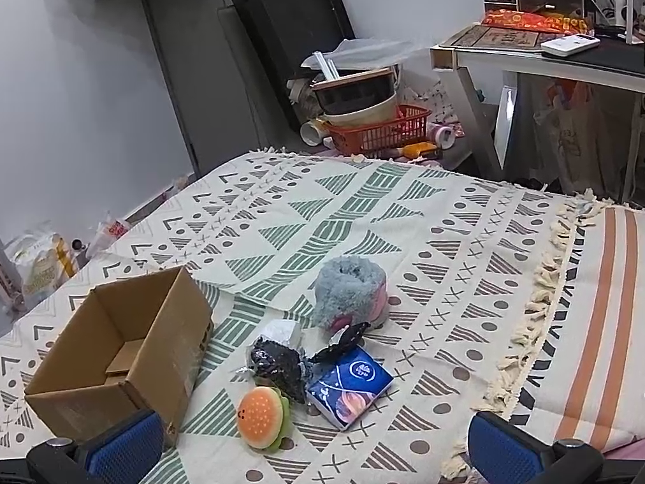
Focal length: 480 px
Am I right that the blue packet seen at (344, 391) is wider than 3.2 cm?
Yes.
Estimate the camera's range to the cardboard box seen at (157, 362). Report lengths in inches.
17.9 in, roughly.
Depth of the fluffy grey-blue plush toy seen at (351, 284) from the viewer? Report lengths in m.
0.504 m, roughly.
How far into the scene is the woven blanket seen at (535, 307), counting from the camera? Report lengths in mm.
The camera is 509 mm from the woven blanket seen at (535, 307).
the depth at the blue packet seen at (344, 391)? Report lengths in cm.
Somewhere near 44.8 cm.
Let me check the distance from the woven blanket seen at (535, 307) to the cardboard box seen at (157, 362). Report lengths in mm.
Around 419 mm.
